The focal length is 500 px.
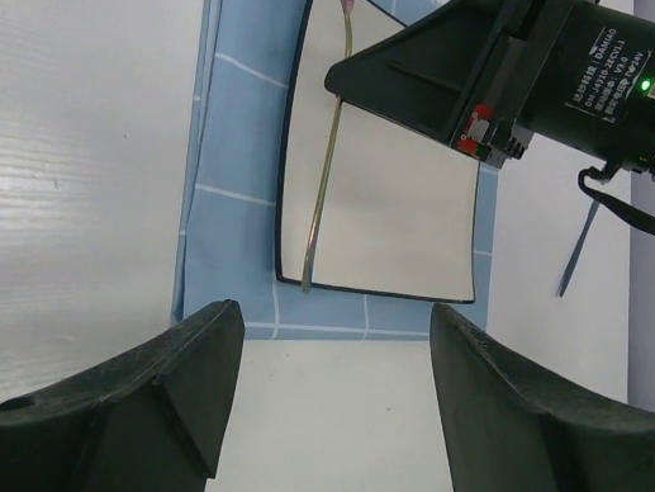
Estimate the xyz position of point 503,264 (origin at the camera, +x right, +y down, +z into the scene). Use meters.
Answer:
(0.186, 0.019, 0.514)

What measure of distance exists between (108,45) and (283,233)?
0.14m

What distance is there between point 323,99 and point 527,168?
29.9 cm

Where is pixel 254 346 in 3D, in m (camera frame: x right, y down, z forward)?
(-0.049, 0.067, 0.333)

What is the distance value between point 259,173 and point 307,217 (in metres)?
0.04

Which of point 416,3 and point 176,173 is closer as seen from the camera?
point 176,173

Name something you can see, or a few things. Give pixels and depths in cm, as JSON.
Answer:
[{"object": "fork", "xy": [323, 188], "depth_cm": 34.9}, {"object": "utensil", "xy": [575, 251], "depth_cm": 61.6}, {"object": "plate", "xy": [395, 212], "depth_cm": 39.2}]

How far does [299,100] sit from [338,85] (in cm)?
8.6

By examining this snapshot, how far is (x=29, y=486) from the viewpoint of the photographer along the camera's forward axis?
0.06 metres

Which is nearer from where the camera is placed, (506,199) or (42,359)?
(42,359)

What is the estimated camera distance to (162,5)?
29.5 cm

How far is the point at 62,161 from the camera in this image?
0.26 m

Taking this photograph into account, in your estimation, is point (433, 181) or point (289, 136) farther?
point (433, 181)

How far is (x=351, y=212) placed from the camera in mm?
365

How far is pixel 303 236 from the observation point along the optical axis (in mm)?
335

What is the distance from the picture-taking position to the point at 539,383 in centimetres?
8.2

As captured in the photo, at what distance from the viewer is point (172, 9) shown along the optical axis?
0.979 feet

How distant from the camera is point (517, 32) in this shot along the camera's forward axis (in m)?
0.20
